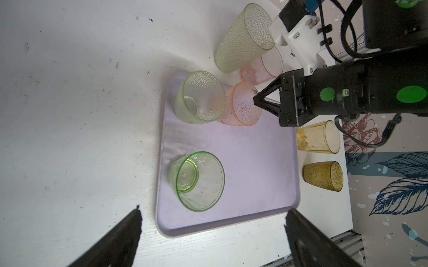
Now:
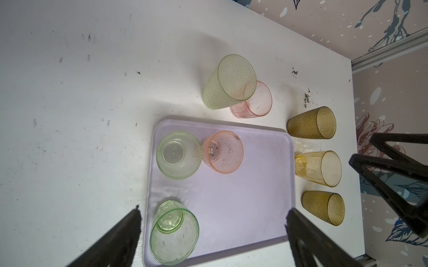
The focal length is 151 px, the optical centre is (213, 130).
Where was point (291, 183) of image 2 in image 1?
[294, 155]
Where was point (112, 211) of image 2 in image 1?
[119, 164]
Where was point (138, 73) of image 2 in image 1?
[151, 20]
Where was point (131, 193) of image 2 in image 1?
[141, 146]
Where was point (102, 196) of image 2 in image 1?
[108, 145]
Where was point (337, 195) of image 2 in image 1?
[336, 164]
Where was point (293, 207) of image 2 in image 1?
[296, 178]
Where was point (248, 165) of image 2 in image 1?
[256, 133]
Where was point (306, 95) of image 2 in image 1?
hidden
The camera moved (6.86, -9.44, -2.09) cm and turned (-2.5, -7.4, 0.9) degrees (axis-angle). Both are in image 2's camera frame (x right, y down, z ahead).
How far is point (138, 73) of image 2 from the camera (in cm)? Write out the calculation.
In image 1: (151, 20)
Lens distortion: small, but non-square pixels can throw off triangulation
Depth by eye: about 30.6 cm
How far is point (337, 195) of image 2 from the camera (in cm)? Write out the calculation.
In image 1: (336, 164)
Lens distortion: small
With the camera's turn undone = (336, 164) rotated by (2.5, 7.4, -0.9) degrees = (372, 159)
Disparity in y = 159 - 195 = -36 px
Pixels from centre = 159 - 130 = 29 px
Depth = (focal length * move down - pixels from centre * move ahead) / disparity = (151 * (-9.44) - 29 * (-2.09)) / (-36) = (-1425.44 - (-60.61)) / (-36) = -1364.83 / (-36) = 37.9 cm
